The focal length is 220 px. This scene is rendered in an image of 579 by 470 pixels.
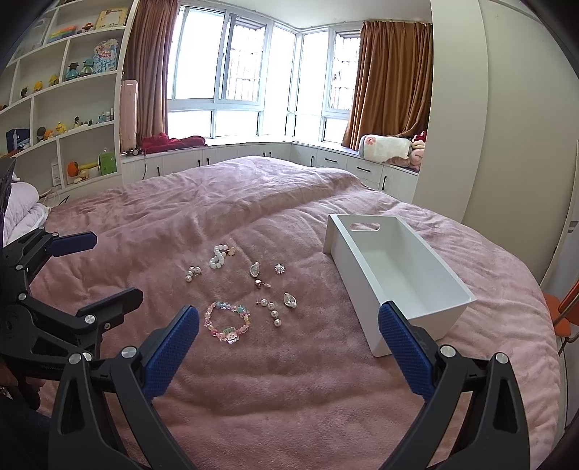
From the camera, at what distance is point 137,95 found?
1.222m

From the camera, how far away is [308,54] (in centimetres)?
229.4

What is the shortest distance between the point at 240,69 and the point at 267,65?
365mm

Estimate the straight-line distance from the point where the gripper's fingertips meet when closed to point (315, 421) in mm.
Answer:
202

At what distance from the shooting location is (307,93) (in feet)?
8.481

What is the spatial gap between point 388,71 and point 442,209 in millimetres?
1615

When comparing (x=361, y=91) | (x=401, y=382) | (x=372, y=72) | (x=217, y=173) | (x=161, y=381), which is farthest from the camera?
(x=361, y=91)

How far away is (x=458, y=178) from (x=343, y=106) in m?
1.973

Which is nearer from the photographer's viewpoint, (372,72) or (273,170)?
(273,170)

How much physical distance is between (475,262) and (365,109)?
2.040 m

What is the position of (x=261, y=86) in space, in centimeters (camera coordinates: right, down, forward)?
(-35.9, -195.8, 232.8)

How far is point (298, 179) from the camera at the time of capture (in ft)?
2.693

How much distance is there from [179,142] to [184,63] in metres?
1.062

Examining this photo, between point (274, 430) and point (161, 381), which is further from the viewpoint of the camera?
point (274, 430)

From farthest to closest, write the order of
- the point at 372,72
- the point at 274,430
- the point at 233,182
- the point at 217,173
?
the point at 372,72 > the point at 217,173 > the point at 233,182 > the point at 274,430

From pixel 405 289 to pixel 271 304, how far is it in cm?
28.1

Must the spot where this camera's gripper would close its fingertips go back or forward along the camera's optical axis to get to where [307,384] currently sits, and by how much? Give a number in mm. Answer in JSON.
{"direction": "forward", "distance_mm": 122}

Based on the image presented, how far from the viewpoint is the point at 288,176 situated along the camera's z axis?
3.011ft

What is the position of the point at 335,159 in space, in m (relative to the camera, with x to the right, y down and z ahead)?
(0.439, -0.772, 1.995)

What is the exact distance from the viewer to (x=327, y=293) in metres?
0.396

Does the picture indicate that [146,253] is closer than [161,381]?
No

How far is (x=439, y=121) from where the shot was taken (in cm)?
99.9

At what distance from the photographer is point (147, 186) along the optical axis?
865 millimetres

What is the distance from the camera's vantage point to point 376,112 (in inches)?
75.91

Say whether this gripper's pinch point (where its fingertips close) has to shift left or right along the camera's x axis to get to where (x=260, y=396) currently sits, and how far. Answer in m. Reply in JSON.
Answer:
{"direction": "left", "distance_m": 0.039}

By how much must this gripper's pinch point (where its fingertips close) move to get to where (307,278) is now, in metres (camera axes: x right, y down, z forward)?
(0.032, 0.036, 0.291)

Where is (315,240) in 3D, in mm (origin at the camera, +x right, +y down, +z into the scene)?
(61, 1, 536)
